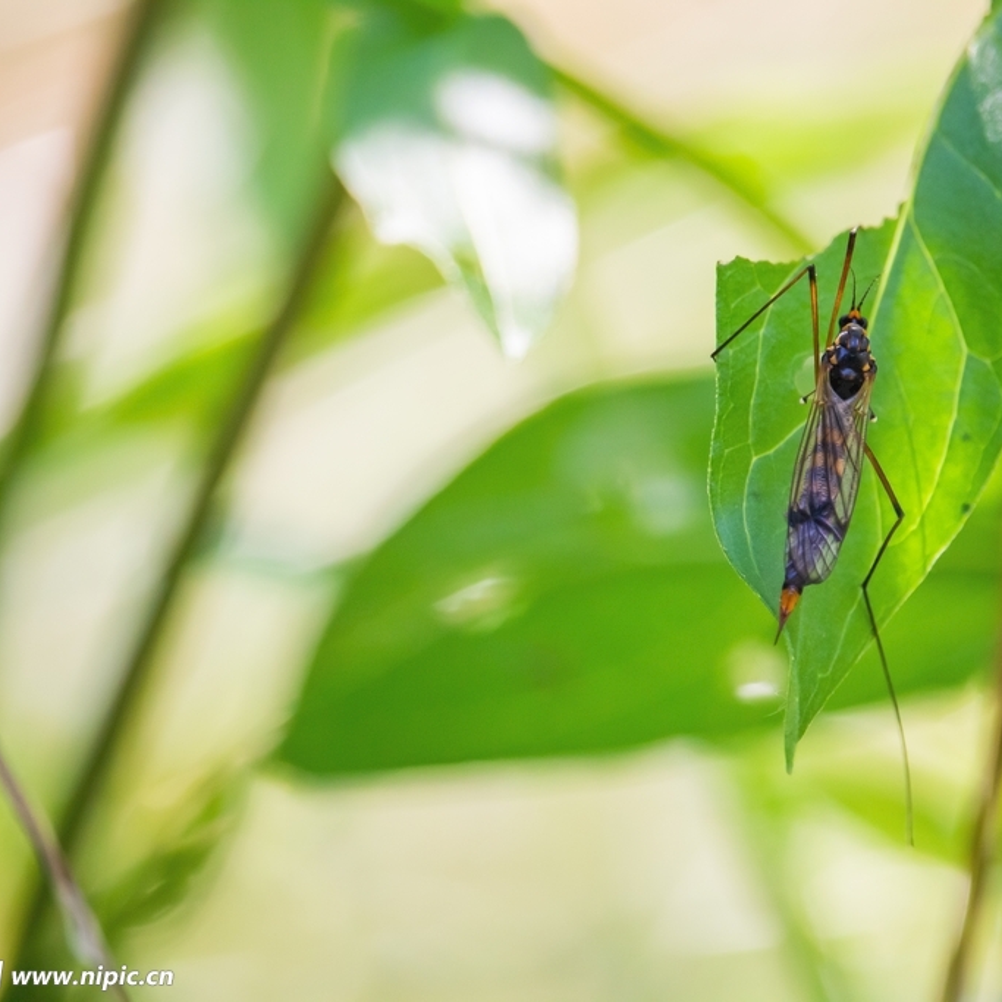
depth to the blurred green leaf at (584, 605)	12 cm
depth to the green stalk at (184, 550)	13 cm
depth to pixel (366, 613)	12 cm
